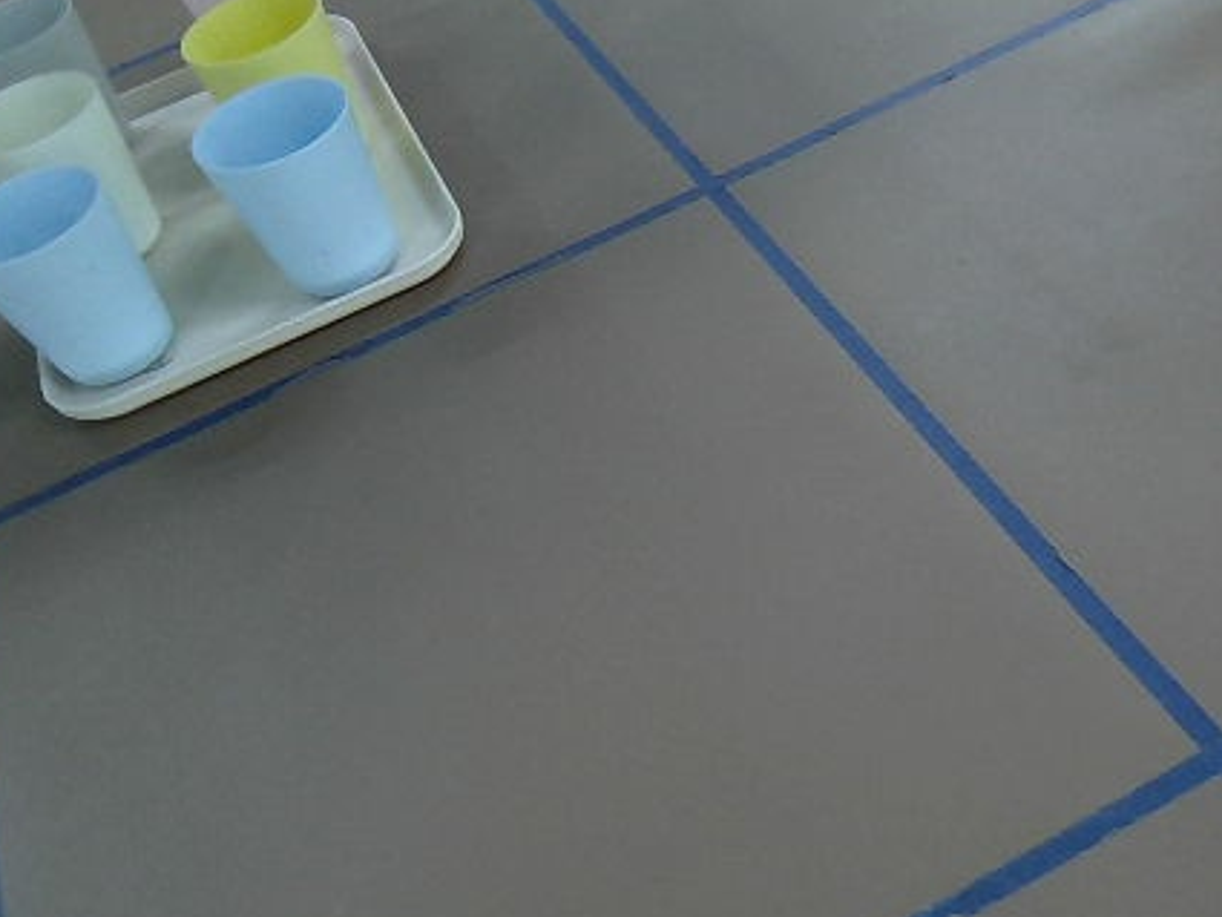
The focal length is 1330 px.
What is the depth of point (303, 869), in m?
0.47
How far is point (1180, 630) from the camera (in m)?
0.46
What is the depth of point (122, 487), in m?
0.61
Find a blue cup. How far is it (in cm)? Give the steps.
Position in the image: (283, 153)
Endpoints: (257, 88), (331, 294)
Size in pixels = √((331 − 257)² + (294 − 88)²) = 219 px
Actual size ≈ 10.1 cm
Depth = focal length × actual size ÷ size in pixels = 1330 × 10.1 ÷ 219 = 61.3 cm
